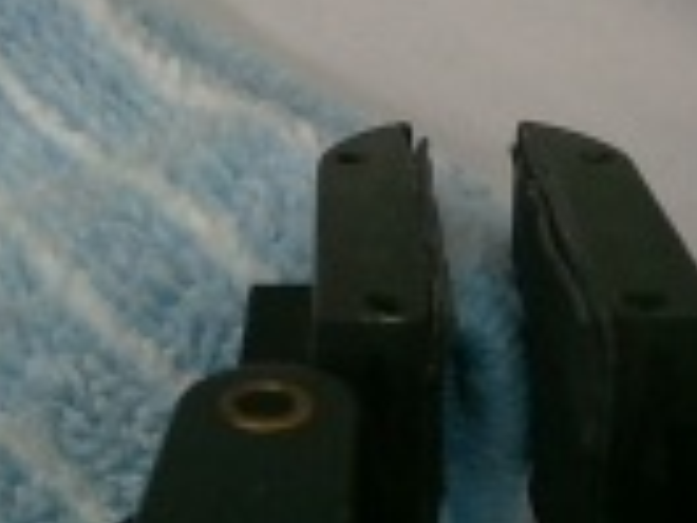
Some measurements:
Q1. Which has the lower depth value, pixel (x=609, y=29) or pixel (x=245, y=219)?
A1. pixel (x=245, y=219)

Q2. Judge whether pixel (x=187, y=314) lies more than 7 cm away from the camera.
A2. Yes

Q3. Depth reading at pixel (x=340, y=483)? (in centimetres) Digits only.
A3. 6.4

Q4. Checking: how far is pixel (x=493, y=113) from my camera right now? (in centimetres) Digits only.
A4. 15.4

